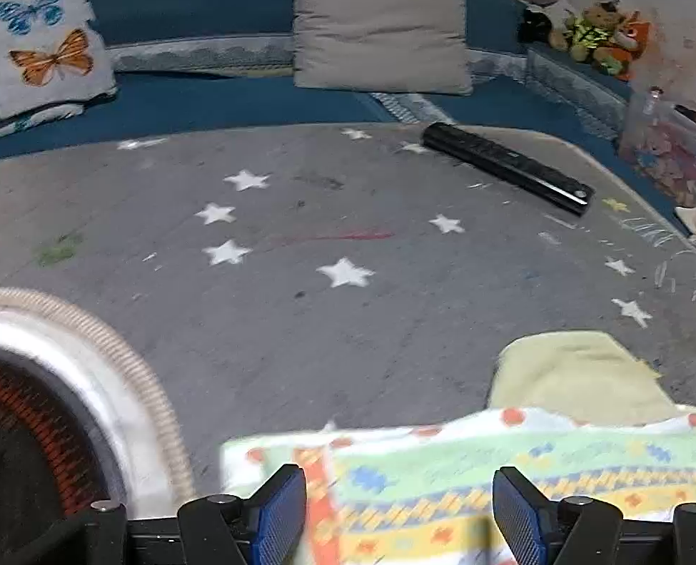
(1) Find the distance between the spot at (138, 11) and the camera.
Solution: ~55 inches
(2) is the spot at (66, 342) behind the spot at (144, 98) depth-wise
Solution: No
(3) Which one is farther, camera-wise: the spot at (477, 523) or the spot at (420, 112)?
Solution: The spot at (420, 112)
